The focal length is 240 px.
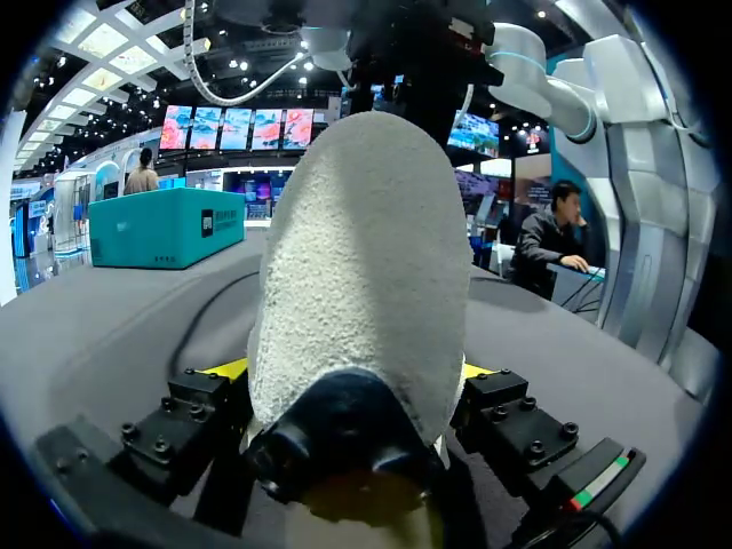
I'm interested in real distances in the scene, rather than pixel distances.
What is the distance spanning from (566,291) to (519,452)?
1223 millimetres

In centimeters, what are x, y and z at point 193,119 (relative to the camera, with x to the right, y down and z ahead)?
(-372.8, -350.1, 368.7)

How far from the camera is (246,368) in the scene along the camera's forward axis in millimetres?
85

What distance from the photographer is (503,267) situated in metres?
1.561

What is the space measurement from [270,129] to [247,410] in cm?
562.4

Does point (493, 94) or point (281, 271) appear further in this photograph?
point (493, 94)

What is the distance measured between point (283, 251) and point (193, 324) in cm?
18.4

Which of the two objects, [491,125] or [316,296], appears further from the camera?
[491,125]

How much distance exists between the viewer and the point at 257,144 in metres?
4.353

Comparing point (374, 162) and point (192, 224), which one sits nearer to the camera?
point (374, 162)

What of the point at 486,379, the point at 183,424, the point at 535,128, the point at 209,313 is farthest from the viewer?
the point at 535,128

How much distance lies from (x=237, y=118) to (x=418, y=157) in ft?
19.185

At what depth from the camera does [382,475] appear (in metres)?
0.040

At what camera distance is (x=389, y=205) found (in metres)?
0.066

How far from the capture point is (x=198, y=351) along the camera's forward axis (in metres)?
0.148

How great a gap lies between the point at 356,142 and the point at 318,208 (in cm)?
2.4

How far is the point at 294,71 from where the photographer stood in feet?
12.690

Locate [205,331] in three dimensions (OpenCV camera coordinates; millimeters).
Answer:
(-134, 50, 177)

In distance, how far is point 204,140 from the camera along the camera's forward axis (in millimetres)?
3951

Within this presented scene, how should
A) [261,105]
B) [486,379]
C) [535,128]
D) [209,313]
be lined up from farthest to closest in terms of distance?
[261,105] → [535,128] → [209,313] → [486,379]

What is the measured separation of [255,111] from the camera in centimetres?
409.1

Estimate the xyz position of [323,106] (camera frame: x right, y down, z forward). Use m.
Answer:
(-0.774, -3.659, 4.358)

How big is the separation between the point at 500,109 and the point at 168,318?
5456 millimetres
